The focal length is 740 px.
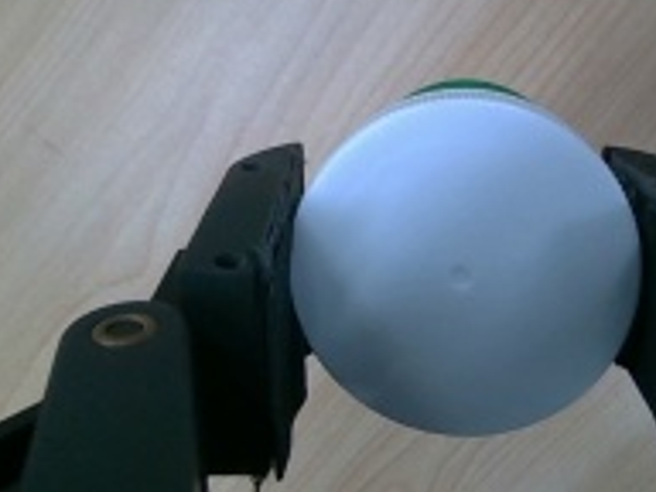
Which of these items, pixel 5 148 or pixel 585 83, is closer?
pixel 585 83

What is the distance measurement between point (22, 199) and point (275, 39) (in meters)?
0.11

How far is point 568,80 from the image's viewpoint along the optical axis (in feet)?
0.72

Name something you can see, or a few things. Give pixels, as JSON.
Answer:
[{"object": "small white-capped bottle", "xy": [466, 285]}]

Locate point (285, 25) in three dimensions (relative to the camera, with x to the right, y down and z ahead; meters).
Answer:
(-0.013, -0.070, 0.233)

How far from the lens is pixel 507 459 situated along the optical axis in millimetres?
253

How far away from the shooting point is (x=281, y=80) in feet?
0.78

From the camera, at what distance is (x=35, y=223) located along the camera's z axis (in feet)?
0.87

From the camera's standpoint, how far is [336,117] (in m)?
0.24

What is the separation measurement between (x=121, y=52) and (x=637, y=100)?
0.543ft

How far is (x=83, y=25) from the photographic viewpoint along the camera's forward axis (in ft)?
0.80

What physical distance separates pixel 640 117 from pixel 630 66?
0.02 m

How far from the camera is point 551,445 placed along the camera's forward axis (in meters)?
0.25

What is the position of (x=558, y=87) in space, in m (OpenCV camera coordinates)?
(0.071, -0.049, 0.222)

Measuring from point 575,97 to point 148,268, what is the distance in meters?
0.15

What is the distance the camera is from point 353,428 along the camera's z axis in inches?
10.27

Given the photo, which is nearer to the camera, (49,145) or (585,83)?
(585,83)
